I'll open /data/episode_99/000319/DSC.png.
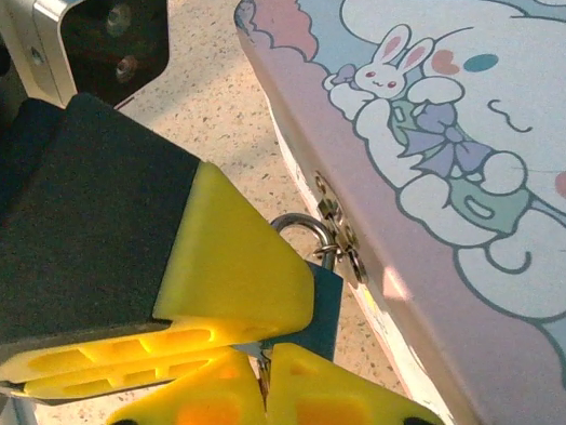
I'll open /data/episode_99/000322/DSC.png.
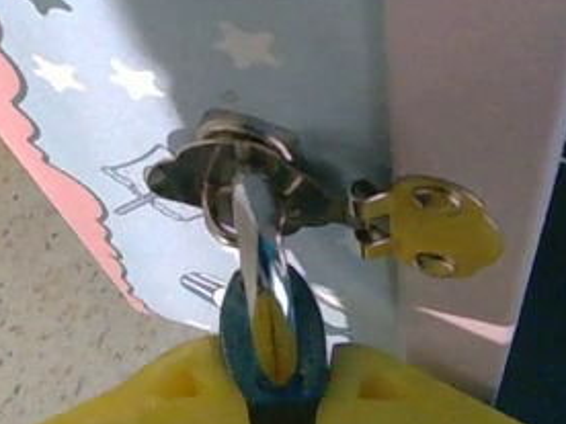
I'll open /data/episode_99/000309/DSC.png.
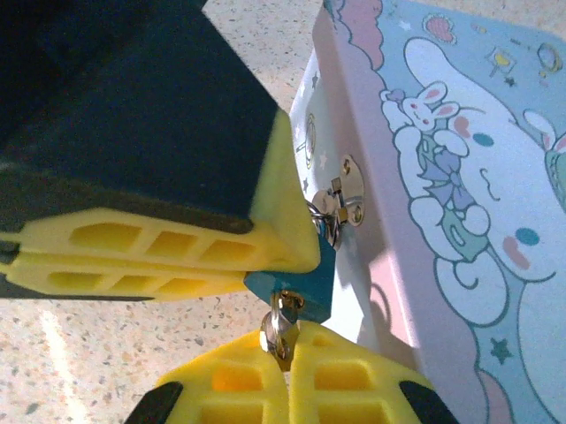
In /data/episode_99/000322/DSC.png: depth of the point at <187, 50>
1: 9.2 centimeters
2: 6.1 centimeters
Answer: 1
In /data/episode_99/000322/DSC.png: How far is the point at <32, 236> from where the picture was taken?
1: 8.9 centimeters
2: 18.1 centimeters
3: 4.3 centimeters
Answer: 2
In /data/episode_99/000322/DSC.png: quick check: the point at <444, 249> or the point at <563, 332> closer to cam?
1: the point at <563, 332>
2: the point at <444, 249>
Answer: 2
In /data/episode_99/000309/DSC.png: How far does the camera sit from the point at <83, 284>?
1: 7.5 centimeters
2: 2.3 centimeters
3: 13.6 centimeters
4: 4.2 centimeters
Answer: 1
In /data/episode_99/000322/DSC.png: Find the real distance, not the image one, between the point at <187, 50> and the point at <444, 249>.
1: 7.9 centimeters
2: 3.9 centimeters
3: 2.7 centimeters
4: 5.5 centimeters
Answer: 2
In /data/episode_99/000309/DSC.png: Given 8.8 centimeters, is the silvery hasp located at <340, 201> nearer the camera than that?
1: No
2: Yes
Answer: 1
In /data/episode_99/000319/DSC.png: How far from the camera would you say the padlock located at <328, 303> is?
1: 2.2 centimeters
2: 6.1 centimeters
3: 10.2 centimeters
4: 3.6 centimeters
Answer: 3
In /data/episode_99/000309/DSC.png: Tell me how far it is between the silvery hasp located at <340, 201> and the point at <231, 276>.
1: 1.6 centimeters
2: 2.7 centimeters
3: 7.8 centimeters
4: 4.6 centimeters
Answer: 4
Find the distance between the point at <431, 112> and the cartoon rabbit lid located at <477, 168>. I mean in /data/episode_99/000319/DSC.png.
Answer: 1.8 centimeters.
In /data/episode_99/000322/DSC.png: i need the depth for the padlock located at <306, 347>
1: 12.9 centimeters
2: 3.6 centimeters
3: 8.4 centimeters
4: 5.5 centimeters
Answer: 3
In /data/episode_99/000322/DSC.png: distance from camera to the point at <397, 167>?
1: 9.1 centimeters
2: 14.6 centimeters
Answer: 1
